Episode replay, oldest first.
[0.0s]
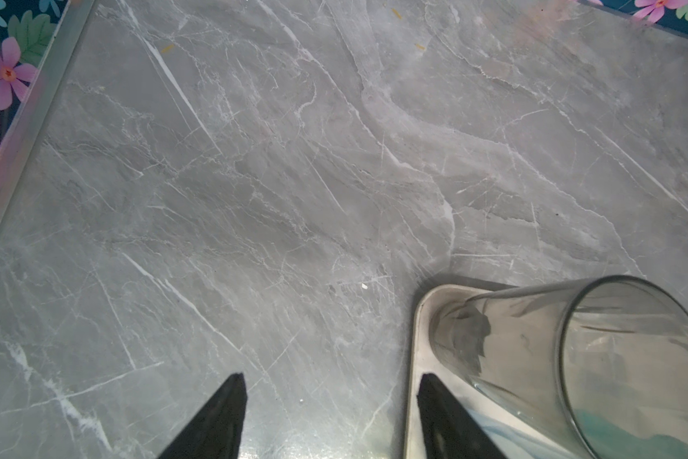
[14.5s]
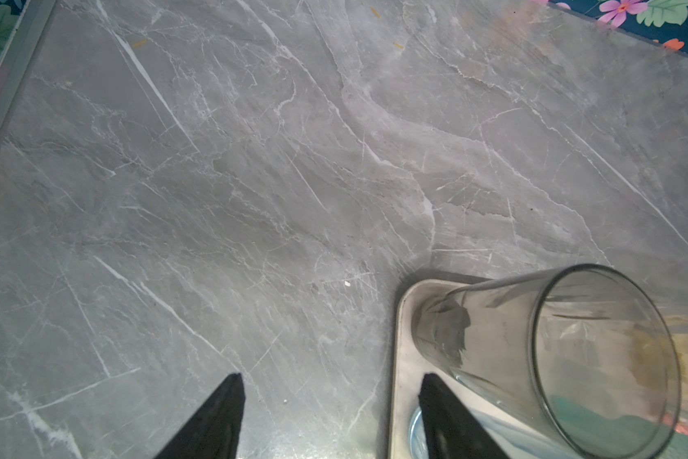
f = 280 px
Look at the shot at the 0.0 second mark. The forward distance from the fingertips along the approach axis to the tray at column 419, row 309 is 13 cm.
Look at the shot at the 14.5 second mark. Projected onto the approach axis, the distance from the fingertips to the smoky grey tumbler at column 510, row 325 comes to 4 cm.
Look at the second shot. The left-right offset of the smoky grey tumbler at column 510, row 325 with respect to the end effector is 9 cm right.
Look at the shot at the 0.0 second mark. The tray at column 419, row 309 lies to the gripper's right.
